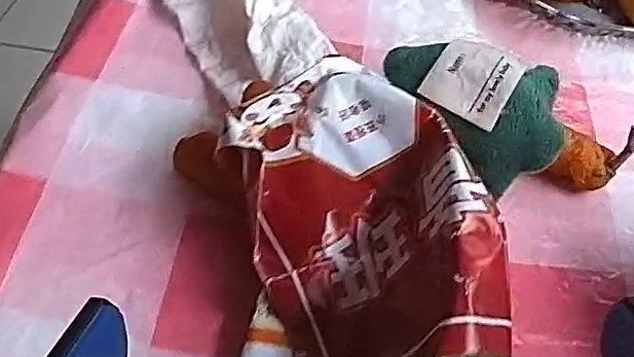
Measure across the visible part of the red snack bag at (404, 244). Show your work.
Actual size ≈ 7.3 cm
Edge pixels: (266, 294), (497, 212)
Size in the image = √((497 - 266)² + (294 - 212)²) = 245 px
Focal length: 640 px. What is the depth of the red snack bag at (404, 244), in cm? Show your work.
Depth = focal length · actual size / size in the image = 640 · 7.3 / 245 = 19.1 cm
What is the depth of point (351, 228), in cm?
19.0
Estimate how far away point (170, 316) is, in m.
0.192
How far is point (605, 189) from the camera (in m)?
0.258
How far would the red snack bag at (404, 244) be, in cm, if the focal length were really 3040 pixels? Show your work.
Depth = focal length · actual size / size in the image = 3040 · 7.3 / 245 = 90.6 cm
